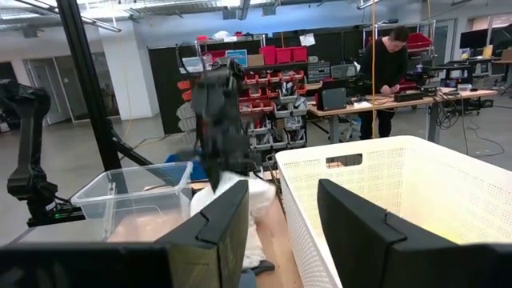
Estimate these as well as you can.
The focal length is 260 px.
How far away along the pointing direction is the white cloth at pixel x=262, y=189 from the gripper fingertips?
Approx. 13.4 in
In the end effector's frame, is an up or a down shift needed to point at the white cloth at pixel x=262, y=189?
Down
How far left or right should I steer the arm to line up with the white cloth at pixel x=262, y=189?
0.1 in left
